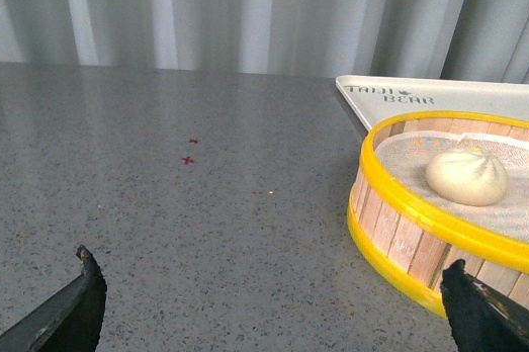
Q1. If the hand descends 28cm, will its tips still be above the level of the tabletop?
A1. no

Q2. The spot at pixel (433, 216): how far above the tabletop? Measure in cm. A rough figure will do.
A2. approx. 6cm

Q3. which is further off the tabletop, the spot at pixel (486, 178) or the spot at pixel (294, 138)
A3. the spot at pixel (486, 178)

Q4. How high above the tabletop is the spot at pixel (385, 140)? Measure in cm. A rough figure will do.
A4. approx. 5cm

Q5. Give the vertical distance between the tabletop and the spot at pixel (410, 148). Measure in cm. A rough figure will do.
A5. approx. 4cm

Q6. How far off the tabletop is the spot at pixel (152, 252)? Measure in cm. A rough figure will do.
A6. approx. 0cm

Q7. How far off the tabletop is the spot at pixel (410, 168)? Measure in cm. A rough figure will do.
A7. approx. 3cm

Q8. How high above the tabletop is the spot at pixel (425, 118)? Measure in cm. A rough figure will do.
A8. approx. 6cm

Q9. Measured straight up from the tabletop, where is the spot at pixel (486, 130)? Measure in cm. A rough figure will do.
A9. approx. 5cm

